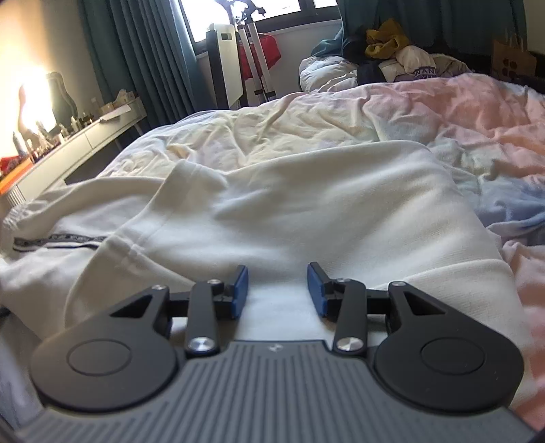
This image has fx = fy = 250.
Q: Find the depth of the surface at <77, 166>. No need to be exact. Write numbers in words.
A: one hundred seven centimetres
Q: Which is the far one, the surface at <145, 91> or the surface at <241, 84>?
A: the surface at <145, 91>
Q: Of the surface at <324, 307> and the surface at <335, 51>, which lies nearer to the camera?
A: the surface at <324, 307>
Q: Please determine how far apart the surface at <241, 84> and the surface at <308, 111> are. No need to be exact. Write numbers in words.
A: eighty-one centimetres
